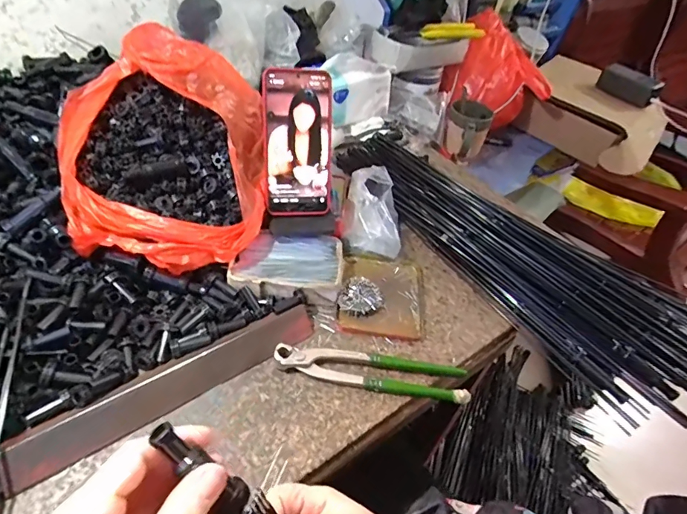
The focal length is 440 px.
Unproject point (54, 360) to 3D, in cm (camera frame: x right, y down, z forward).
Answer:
(-25.6, 9.2, 39.0)

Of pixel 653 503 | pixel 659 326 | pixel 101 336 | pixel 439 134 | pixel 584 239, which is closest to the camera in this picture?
pixel 653 503

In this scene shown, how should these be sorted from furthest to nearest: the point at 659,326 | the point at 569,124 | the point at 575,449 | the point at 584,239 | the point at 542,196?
1. the point at 584,239
2. the point at 575,449
3. the point at 542,196
4. the point at 569,124
5. the point at 659,326

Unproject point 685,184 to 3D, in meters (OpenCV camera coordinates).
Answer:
(1.199, -0.254, 1.537)

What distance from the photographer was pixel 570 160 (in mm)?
1060

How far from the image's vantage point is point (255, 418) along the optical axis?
1.353ft

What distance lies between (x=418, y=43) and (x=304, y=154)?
1.479ft

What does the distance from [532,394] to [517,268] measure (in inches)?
34.77

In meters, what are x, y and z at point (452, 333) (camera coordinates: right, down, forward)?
(0.128, 0.090, 0.515)

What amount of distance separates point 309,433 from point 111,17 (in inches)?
25.68

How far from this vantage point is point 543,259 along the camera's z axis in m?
0.553

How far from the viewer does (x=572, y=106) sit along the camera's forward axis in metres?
0.880

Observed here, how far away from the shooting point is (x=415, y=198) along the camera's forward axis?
0.637 metres

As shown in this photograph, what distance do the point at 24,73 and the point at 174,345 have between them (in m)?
0.465

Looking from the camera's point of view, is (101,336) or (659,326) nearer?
(101,336)

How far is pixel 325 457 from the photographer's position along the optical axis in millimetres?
396

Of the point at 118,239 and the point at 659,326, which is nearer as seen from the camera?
the point at 118,239

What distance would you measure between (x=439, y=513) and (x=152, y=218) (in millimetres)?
376

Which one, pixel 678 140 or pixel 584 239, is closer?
pixel 584 239

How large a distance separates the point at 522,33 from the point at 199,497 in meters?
1.117

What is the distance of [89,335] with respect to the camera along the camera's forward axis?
42.8cm

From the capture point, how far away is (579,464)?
1.164 meters

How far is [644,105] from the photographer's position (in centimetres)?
100.8
